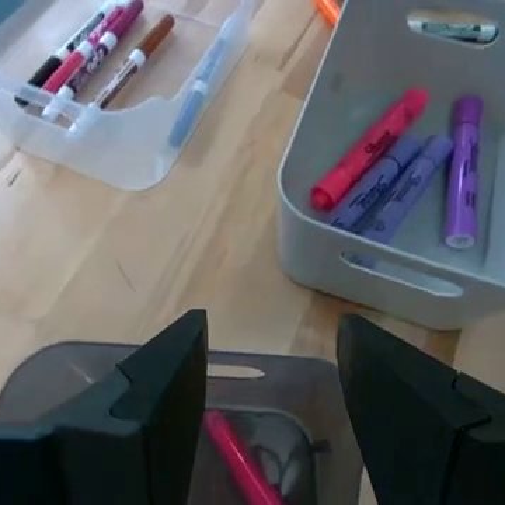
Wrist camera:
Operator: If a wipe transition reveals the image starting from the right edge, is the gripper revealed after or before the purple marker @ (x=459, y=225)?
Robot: after
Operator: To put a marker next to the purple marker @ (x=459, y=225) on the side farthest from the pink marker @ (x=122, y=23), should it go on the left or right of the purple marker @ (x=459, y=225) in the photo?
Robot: right
